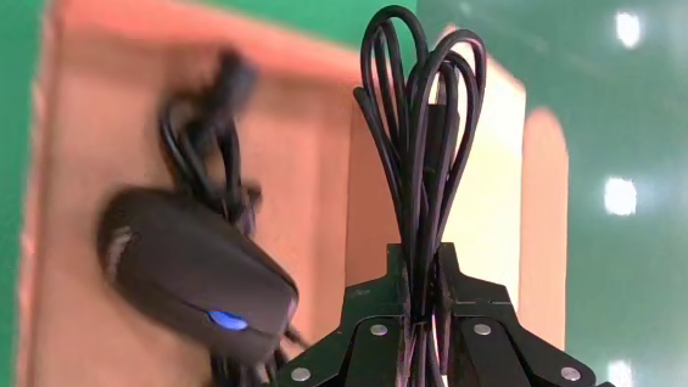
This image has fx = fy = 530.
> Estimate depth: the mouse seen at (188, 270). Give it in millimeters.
about 252mm
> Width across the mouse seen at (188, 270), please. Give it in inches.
about 2.3in
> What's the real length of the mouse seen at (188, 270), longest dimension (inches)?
about 4.1in
